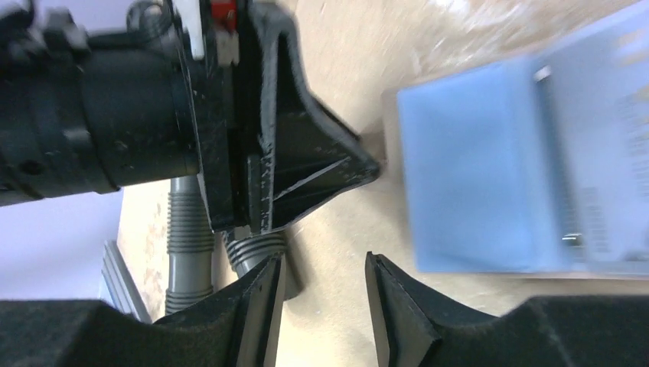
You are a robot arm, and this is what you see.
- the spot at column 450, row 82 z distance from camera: 6.7 in
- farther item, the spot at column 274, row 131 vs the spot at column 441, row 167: The spot at column 441, row 167
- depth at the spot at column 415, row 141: 7.2 in
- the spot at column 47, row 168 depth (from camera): 4.3 in
